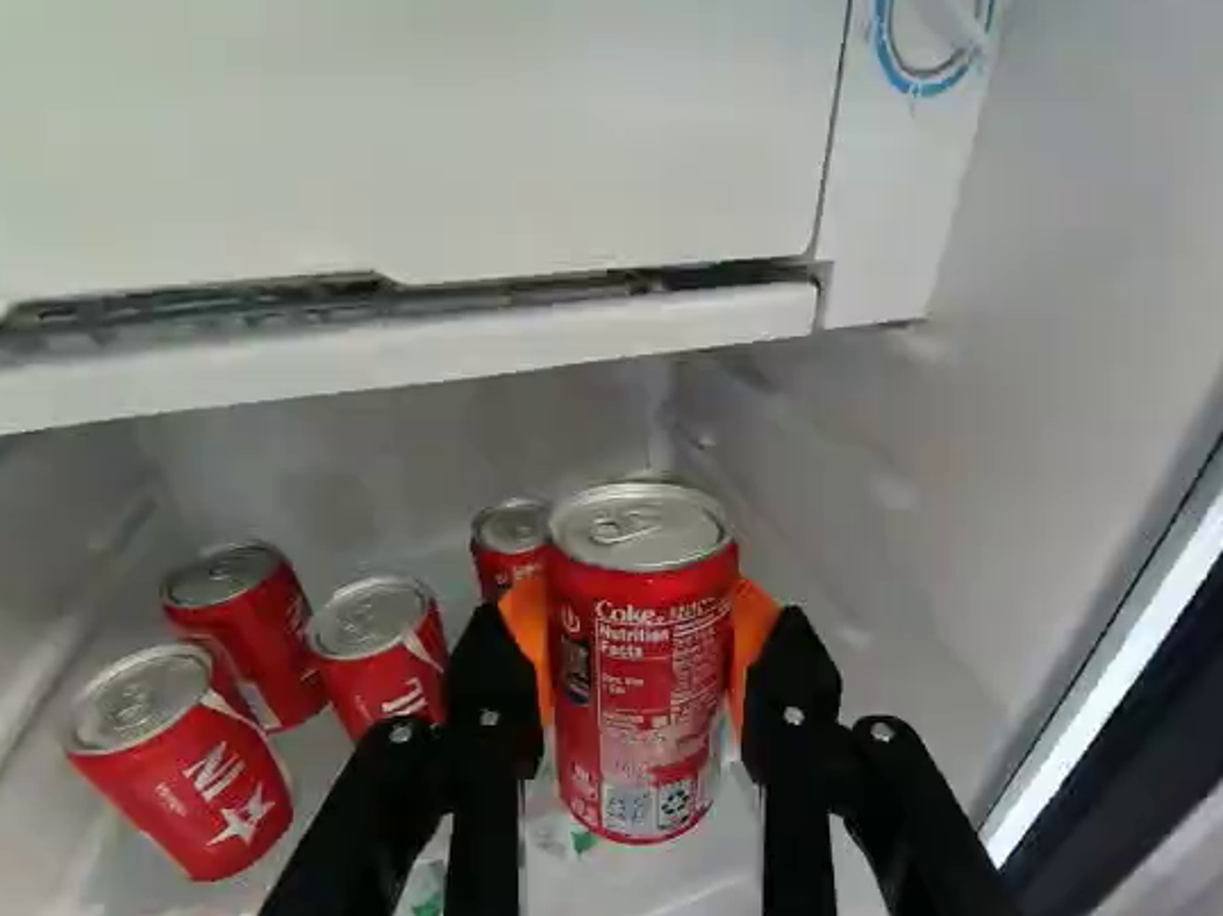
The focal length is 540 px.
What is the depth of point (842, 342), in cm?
24.7
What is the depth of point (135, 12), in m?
0.10
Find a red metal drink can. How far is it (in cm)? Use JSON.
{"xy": [642, 551], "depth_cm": 14.3}
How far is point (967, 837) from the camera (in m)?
0.10
